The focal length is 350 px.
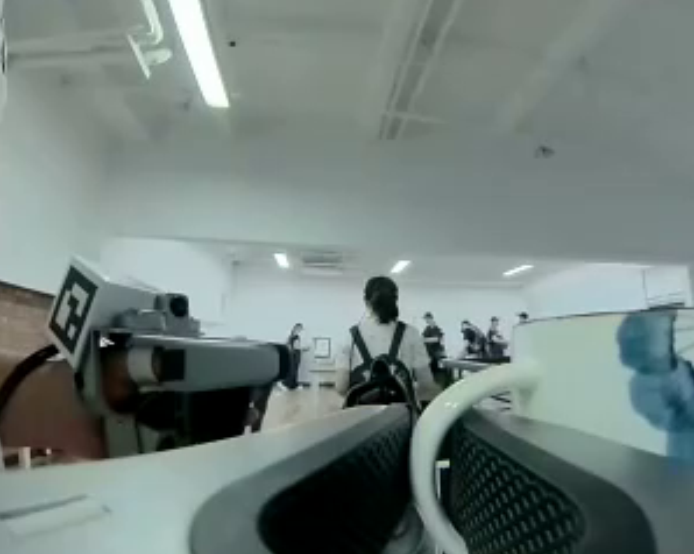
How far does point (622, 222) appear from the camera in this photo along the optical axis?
3.653m

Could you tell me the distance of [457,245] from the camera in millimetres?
3676

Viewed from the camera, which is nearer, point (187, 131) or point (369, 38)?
point (369, 38)

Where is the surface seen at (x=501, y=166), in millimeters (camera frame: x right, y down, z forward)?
(1778, -1299, 3700)

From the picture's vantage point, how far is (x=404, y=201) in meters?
3.692

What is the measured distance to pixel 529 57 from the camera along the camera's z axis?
2419mm

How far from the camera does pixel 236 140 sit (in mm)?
3689

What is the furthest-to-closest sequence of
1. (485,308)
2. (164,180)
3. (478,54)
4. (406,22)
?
(485,308)
(164,180)
(478,54)
(406,22)

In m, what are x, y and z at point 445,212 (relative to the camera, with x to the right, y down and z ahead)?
(1.066, -0.701, 3.692)

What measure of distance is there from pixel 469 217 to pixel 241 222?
2437mm

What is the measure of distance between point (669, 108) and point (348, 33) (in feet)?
11.363

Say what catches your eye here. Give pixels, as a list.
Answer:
- cup (653, 364)

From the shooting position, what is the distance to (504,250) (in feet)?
12.050

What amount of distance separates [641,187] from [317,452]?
18.060 ft

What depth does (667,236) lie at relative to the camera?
11.933 ft

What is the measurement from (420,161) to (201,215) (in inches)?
94.42

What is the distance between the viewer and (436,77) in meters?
2.887

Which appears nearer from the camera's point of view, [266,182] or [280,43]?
[280,43]
